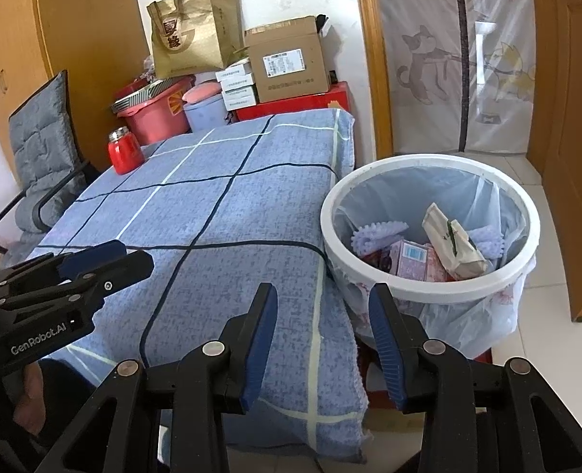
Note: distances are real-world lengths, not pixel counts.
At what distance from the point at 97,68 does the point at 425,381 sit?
126.6cm

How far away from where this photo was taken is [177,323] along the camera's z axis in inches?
9.60

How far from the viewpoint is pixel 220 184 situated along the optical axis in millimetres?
436

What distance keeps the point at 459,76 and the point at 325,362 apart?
1.400 m

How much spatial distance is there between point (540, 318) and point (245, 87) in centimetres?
119.1

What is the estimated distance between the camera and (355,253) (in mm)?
333

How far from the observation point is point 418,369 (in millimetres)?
71

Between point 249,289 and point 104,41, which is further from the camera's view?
point 104,41

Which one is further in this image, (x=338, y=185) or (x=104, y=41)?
(x=104, y=41)

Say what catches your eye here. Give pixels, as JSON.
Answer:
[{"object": "bin", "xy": [428, 280]}]

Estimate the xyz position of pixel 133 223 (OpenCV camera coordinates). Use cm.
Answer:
(-24.7, -1.7, 41.3)

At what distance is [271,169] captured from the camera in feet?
1.379

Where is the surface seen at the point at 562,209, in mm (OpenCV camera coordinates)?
(986, -83, 735)

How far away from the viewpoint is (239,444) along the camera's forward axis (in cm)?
32.5

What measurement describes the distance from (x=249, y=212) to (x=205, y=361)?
293mm

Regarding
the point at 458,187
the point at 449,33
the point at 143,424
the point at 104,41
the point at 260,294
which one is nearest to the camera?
the point at 143,424

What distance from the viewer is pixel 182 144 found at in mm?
661

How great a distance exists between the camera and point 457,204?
0.357 metres
